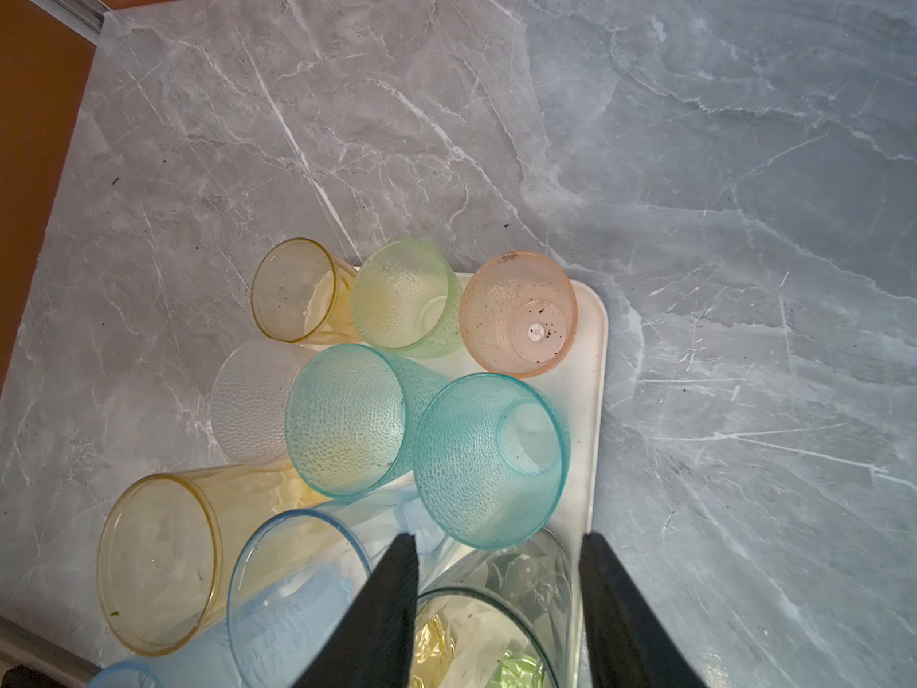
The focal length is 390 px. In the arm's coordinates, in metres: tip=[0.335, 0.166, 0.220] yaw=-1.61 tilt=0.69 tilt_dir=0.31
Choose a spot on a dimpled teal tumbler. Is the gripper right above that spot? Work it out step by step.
Dimpled teal tumbler: at (493, 436)
Spot straight below the gripper: (553, 483)
Offset right in the picture ≈ -0.030 m
Offset up in the picture ≈ 0.020 m
Picture right, in the arm's axes = (cos(yaw), sin(yaw)) = (cos(-1.61), sin(-1.61)) = (-0.039, -0.999)
Picture up, in the arm's axes = (-sin(yaw), cos(yaw)) = (0.999, -0.039)
Move = offset right × picture right + offset up × picture up = -0.030 × (-0.039, -0.999) + 0.020 × (0.999, -0.039) = (0.021, 0.029) m
New position = tip + move = (0.335, 0.166) + (0.021, 0.029) = (0.356, 0.195) m
Distance to move = √(0.021² + 0.029²) = 0.036 m
Lined up (within 0.02 m)? 0.036 ≥ 0.02, so no
